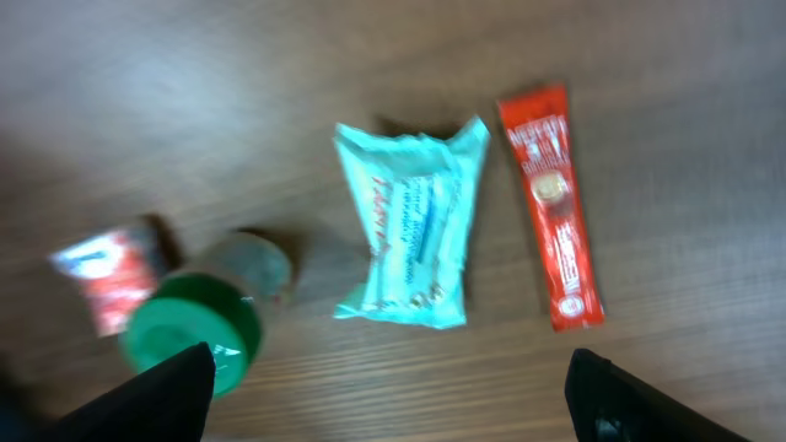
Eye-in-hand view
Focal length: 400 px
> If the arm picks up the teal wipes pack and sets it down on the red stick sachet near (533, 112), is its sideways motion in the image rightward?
yes
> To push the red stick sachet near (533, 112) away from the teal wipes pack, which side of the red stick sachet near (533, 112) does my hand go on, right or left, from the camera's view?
left
